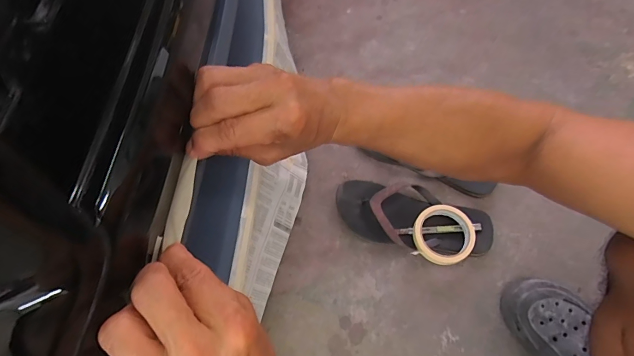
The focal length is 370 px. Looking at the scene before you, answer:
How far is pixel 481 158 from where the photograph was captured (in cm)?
34.8

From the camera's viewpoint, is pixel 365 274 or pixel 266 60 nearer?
pixel 266 60

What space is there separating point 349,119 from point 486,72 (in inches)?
24.07

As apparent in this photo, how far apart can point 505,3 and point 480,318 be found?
68.3 cm

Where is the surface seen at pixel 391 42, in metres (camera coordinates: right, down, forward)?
(0.168, -0.305, 0.825)

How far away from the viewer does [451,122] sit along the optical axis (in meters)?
0.33

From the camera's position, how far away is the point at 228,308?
8.28 inches

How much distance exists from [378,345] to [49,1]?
1.940ft

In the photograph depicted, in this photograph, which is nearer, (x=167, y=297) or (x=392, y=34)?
(x=167, y=297)

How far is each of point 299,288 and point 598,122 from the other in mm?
481

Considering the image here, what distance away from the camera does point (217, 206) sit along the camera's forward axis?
44.9 centimetres

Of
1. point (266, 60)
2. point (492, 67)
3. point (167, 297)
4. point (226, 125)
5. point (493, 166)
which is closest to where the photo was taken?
point (167, 297)

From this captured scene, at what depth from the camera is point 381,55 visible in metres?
0.80

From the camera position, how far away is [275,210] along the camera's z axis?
0.58 meters

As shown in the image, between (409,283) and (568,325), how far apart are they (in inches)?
9.22

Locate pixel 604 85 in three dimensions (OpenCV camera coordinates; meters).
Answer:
(0.603, -0.195, 0.771)

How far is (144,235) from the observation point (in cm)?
25.0

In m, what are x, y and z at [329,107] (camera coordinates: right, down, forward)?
(0.011, -0.061, 0.320)

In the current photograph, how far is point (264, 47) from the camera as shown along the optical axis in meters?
0.56

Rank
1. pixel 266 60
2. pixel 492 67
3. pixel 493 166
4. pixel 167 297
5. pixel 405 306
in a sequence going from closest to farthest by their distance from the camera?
pixel 167 297 < pixel 493 166 < pixel 266 60 < pixel 405 306 < pixel 492 67

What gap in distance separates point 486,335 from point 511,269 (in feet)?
0.39

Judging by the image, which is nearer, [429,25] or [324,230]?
[324,230]

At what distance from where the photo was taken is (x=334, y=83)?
33.7 centimetres
